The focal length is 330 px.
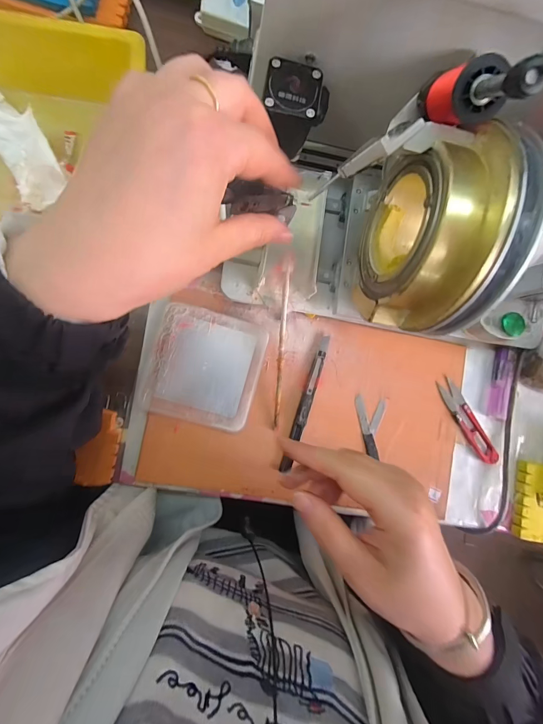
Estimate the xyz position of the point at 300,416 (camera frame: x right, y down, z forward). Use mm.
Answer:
(27, 51, 335)

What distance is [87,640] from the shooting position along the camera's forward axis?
0.185m

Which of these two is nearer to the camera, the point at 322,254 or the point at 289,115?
the point at 289,115

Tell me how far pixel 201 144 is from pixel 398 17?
19.6 cm

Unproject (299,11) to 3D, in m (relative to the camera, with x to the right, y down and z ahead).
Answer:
(0.018, -0.232, 0.200)

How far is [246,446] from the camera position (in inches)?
12.90

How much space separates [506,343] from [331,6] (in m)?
0.345

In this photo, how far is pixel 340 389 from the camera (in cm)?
35.3

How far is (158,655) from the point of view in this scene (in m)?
0.198

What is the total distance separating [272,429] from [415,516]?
0.157 m

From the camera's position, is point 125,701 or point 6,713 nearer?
point 6,713

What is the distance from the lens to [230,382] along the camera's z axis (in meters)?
0.329

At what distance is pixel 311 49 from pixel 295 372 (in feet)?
0.870

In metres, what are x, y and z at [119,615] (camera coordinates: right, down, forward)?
(-0.092, 0.149, 0.204)

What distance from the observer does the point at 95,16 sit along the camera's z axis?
285 millimetres

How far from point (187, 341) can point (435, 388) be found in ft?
0.883

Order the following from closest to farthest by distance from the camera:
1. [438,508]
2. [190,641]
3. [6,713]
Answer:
[6,713] < [190,641] < [438,508]

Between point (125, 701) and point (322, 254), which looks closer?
point (125, 701)

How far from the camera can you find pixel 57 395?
165mm

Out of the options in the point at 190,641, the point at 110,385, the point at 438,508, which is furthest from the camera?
the point at 438,508

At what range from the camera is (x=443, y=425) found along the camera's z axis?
14.78 inches

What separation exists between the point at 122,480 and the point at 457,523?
349 millimetres

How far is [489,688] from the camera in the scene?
0.222 m
